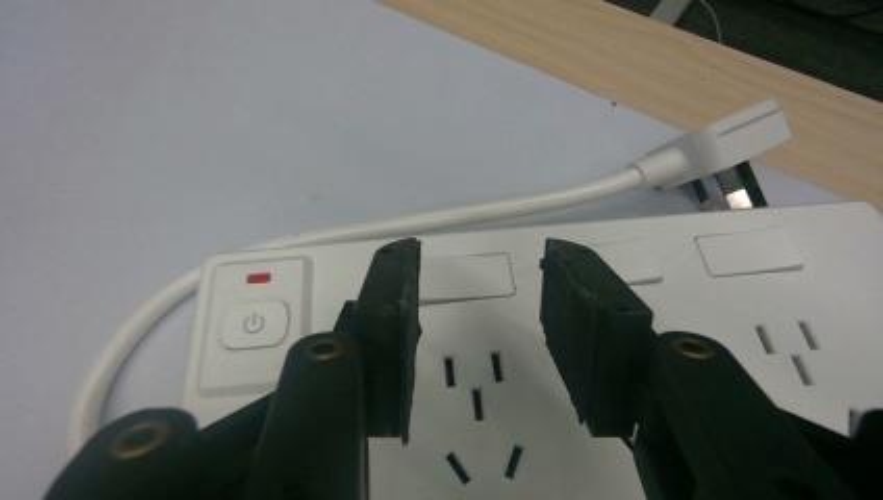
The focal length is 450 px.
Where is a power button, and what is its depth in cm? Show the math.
Location: (255, 319)
Edge pixels: (220, 328), (289, 322)
Span in pixels = √((289 − 220)² + (328 − 322)²) = 69 px
Actual span ≈ 1.8 cm
Distance from the camera = focal length × actual span / span in pixels = 450 × 1.8 / 69 = 11.7 cm
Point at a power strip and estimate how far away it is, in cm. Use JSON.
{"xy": [759, 278], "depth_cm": 13.3}
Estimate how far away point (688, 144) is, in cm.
15.4
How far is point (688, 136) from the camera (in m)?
0.153
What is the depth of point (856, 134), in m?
0.223
